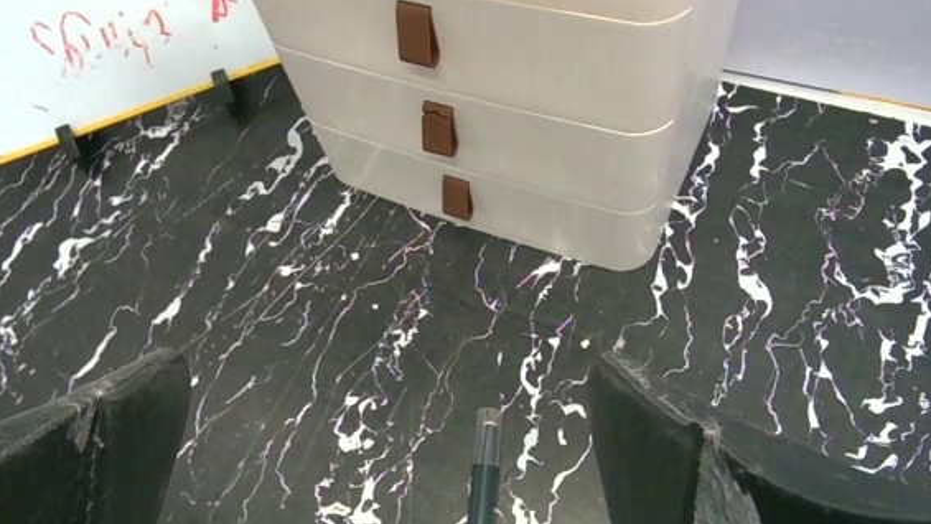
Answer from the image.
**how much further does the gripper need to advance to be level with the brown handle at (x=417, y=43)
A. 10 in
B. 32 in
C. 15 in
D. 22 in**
A.

